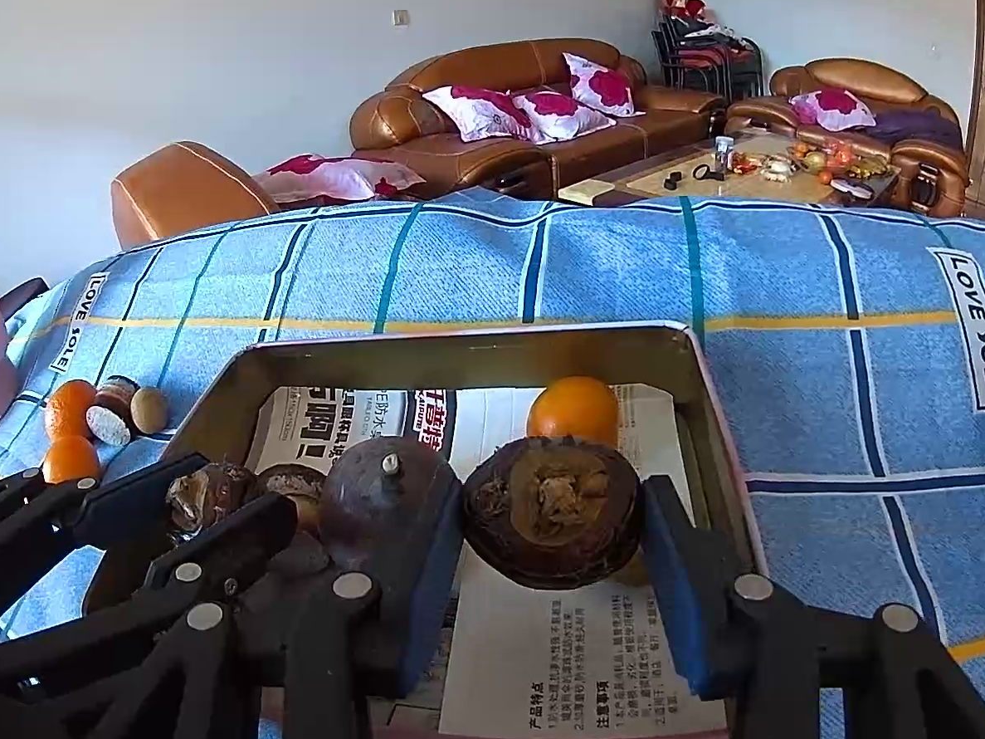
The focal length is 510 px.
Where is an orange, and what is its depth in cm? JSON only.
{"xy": [581, 408], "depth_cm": 18.1}
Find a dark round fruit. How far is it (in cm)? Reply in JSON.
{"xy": [553, 516], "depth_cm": 10.5}
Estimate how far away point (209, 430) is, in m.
0.180
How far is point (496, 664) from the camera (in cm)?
13.3
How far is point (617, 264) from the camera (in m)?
0.246
